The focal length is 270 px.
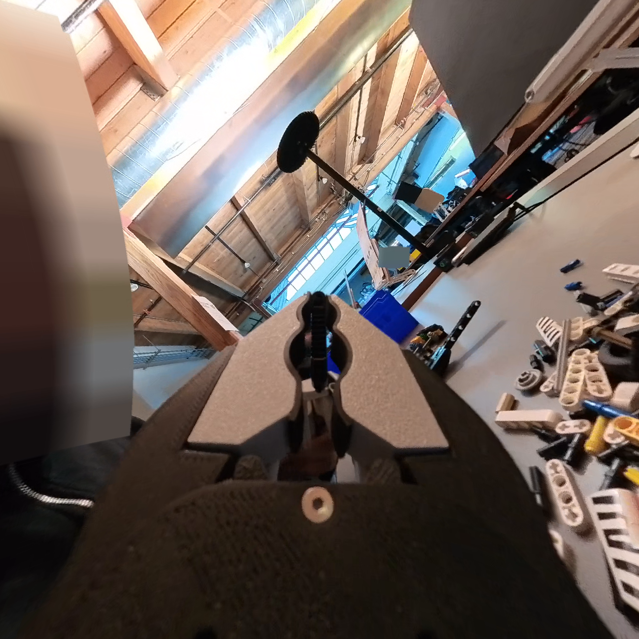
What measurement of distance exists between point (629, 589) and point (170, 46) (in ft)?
11.23

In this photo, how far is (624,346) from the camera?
0.13m

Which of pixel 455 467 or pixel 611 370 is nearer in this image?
pixel 455 467

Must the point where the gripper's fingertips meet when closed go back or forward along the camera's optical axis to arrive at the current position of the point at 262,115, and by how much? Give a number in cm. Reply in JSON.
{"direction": "forward", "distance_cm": 233.2}

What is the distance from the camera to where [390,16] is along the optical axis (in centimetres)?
267.0

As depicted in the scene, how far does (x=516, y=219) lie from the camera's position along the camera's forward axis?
22.13 inches

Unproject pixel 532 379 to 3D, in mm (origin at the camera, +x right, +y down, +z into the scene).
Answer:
(141, 40, 177)

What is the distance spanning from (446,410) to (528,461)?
0.12 metres

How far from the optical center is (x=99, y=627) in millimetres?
37

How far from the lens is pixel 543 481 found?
0.426 feet

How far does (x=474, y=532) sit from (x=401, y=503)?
0.01 m

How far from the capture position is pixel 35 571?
17.7 centimetres

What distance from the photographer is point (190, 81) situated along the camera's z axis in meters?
1.88

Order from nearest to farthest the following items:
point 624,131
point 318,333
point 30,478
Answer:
point 318,333
point 30,478
point 624,131

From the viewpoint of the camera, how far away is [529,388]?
176mm

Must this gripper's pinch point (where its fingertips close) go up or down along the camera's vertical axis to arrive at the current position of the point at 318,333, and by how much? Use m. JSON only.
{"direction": "down", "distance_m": 0.021}

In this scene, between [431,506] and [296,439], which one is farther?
[296,439]

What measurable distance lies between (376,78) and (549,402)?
6.54 metres

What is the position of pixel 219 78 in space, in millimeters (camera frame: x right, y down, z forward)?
(-715, -1725, 1918)

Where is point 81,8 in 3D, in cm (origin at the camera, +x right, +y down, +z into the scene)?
(-120.0, -156.9, 135.2)

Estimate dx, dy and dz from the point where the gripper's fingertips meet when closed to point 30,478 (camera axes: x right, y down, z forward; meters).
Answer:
(-0.233, 0.142, 0.063)

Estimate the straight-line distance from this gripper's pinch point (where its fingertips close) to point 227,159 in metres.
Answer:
2.83

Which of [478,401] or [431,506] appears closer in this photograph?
[431,506]

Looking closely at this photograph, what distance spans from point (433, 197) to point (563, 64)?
2.77 meters

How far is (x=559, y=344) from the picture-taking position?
171mm

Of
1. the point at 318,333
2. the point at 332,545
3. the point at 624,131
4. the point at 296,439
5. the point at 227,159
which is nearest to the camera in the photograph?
the point at 332,545

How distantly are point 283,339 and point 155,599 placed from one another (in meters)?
0.07
